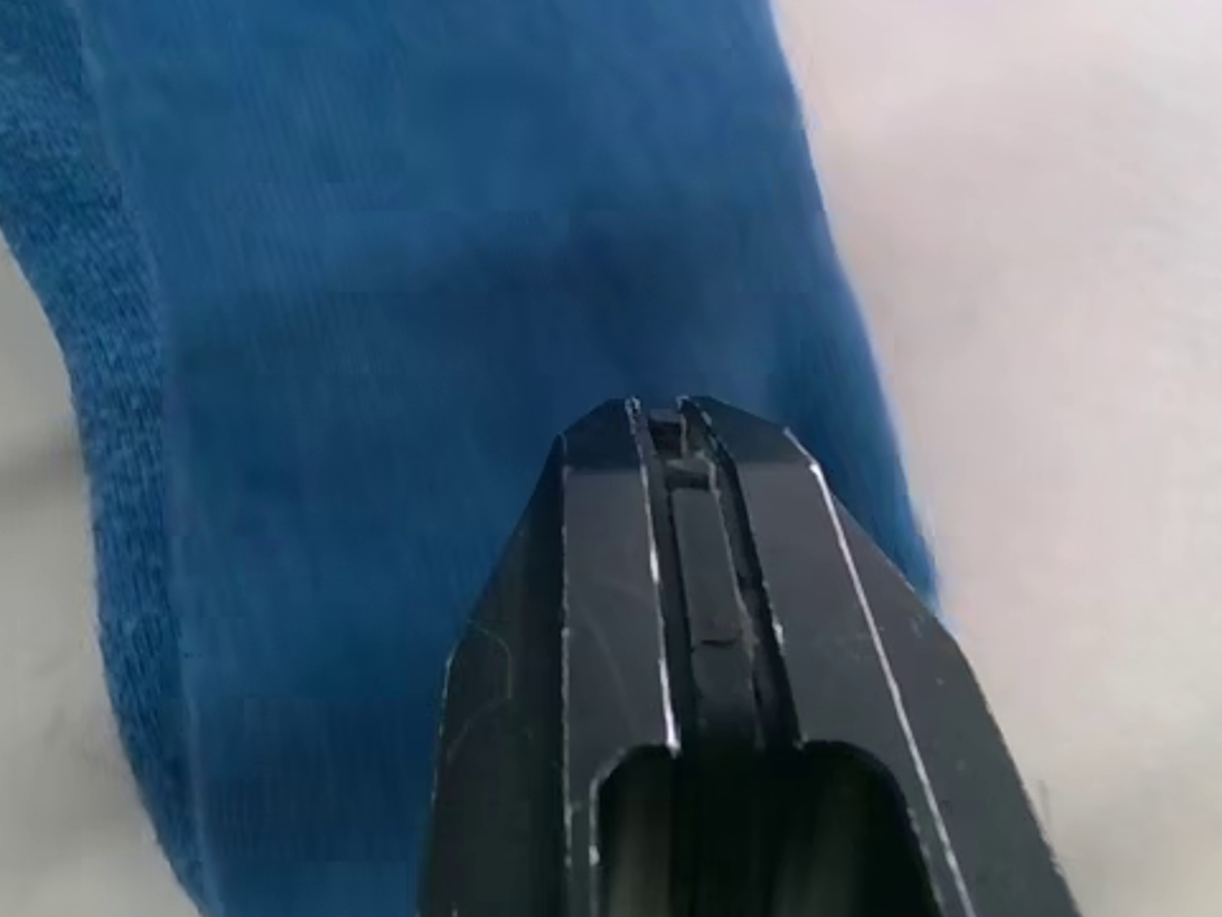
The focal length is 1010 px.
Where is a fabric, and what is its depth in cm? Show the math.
Position in the image: (397, 156)
Opposite edges: (70, 374), (805, 147)
Size in pixels = √((805 − 70)² + (374 − 147)²) = 769 px
Physical size ≈ 8.4 cm
Depth = focal length × physical size ÷ size in pixels = 1010 × 8.4 ÷ 769 = 11.0 cm
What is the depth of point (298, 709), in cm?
9.2
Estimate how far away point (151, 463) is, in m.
0.099
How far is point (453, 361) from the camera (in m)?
0.100
